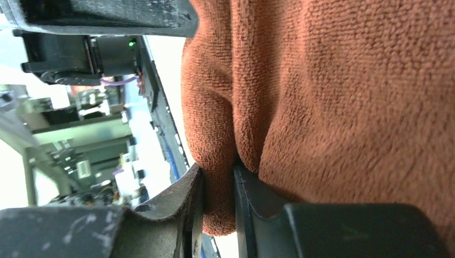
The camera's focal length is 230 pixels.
**Question:** What lateral offset separates the brown towel @ (x=318, y=78) from the gripper's fingertips? I need it in cm. Number only. Use signs: + is left.
**Answer:** -3.3

**Question:** Work out how far the brown towel @ (x=318, y=78) is from the camera's viewpoint. I need it in cm. Number only.
**Answer:** 7.4

